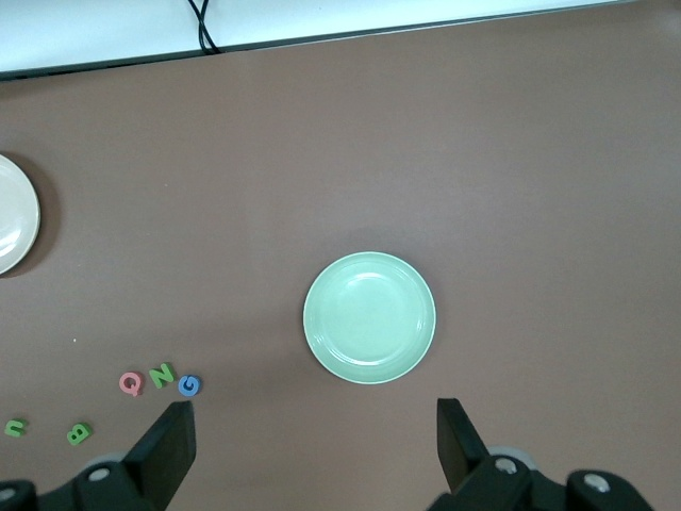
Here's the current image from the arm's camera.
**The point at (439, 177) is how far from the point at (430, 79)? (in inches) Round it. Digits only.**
6

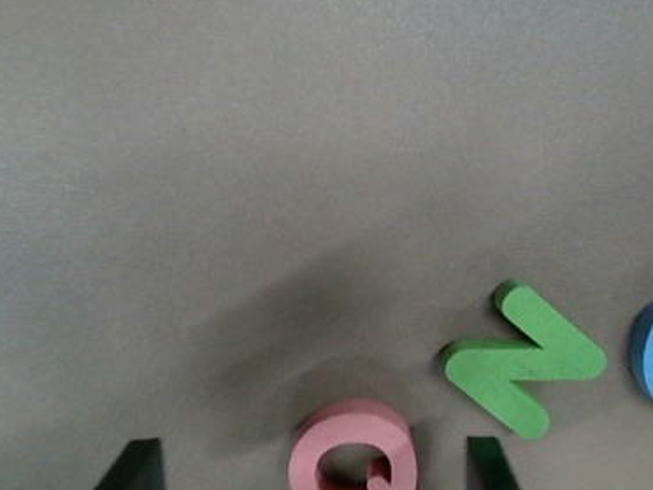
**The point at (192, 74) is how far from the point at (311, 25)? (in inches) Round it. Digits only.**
1

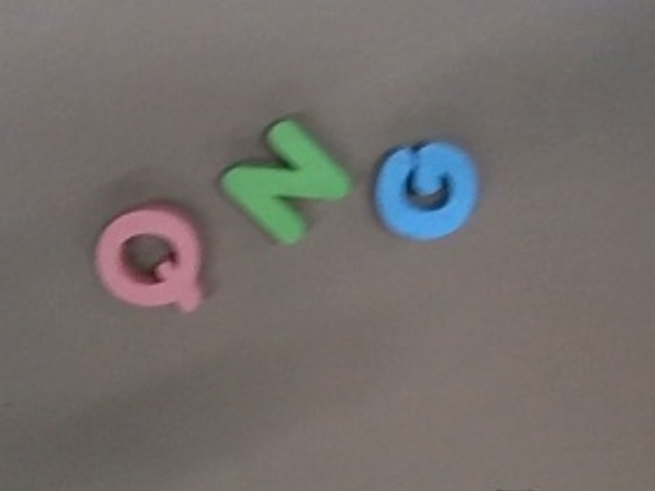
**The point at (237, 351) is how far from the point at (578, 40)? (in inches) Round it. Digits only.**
6

